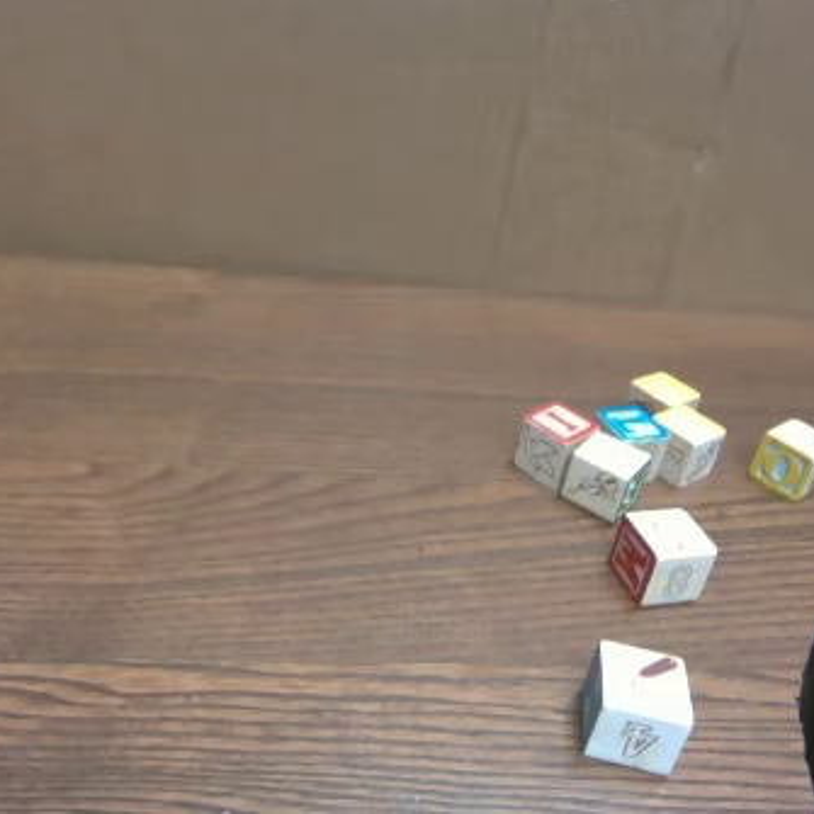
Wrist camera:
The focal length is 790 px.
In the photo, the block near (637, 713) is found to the right of the gripper.
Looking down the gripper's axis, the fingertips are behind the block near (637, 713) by 11.6 centimeters.
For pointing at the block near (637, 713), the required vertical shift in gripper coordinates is down.
